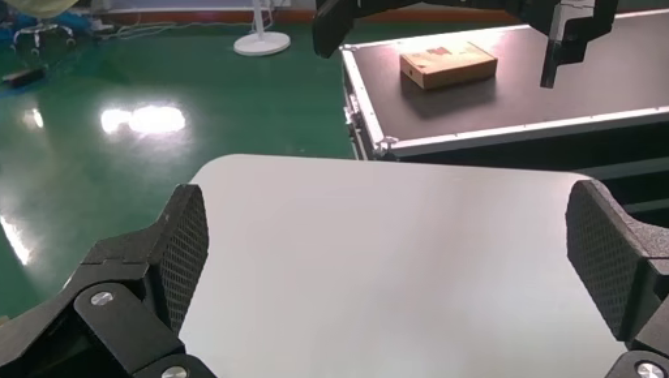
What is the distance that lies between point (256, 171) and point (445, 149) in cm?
70.4

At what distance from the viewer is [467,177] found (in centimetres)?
78.7

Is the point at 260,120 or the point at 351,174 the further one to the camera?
the point at 260,120

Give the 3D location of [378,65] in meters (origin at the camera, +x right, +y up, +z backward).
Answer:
(0.141, 0.390, -1.781)

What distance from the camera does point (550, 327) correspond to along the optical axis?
0.568 m

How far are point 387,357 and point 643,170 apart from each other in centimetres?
137.0

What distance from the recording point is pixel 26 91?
2.943m

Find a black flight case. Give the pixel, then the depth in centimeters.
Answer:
(604,98), 158.2 centimeters

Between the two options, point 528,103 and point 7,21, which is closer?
point 528,103

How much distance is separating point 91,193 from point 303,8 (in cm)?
205.4

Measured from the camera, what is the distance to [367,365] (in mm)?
545

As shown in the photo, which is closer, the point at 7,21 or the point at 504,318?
the point at 504,318

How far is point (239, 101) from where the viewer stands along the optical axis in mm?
2845

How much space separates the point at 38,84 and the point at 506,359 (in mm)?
3112

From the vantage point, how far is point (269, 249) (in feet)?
2.249

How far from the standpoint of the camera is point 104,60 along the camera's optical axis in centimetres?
326.4

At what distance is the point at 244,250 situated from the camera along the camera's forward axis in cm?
68.5

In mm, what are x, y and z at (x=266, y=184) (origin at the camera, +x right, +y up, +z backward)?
(-94, 7, -800)
